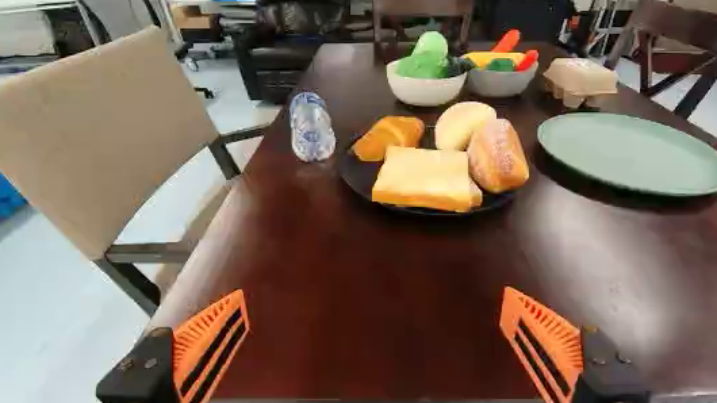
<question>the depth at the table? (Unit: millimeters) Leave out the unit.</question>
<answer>336</answer>
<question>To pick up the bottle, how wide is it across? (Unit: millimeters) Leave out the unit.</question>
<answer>58</answer>
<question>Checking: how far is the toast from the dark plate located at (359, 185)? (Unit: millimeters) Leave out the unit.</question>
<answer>91</answer>
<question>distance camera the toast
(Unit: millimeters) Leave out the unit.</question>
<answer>377</answer>
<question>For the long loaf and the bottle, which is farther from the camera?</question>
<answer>bottle</answer>
